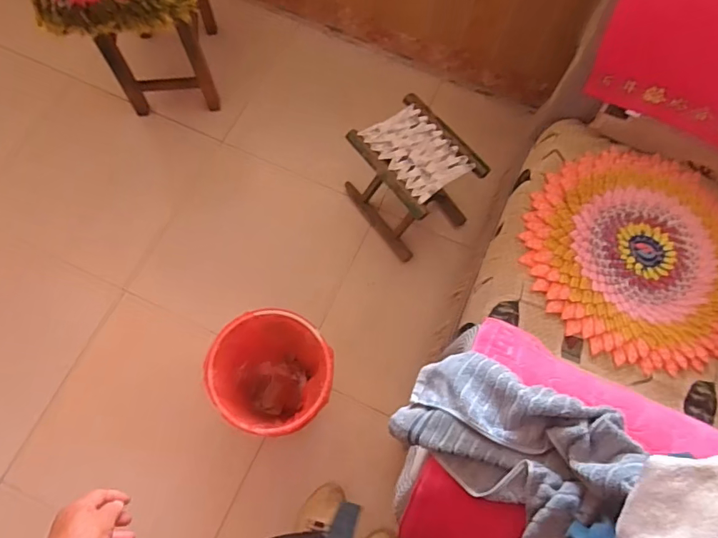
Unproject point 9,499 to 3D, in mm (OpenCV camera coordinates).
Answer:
(-752, 496, 1049)

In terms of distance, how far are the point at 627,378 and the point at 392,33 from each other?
1.06 m

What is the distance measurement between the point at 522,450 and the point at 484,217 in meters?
0.74

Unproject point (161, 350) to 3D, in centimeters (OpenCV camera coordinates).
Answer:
(-46.6, 19.3, 114.7)

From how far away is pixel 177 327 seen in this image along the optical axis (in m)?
1.15

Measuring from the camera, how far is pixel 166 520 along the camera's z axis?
3.495 feet

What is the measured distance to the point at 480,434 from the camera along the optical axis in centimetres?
57.5

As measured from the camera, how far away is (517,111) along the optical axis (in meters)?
1.32

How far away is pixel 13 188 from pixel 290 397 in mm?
945

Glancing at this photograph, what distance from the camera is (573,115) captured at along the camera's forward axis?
3.172ft

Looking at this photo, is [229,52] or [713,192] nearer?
[713,192]

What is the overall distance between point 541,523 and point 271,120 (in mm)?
1185

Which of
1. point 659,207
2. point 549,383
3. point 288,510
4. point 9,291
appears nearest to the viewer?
point 549,383

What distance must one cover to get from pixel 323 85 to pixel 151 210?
60.7 cm

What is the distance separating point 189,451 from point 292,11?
1224 millimetres

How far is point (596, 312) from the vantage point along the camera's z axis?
33.46 inches

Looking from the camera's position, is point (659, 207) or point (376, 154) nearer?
point (659, 207)

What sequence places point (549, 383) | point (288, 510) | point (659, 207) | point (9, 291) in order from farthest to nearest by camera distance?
point (9, 291) → point (288, 510) → point (659, 207) → point (549, 383)

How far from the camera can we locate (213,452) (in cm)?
109.7

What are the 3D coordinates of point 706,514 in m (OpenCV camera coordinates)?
(0.281, 0.198, 0.393)

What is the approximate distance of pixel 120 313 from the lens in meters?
1.17

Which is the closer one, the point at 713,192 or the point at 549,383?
the point at 549,383

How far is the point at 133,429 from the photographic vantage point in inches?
44.13
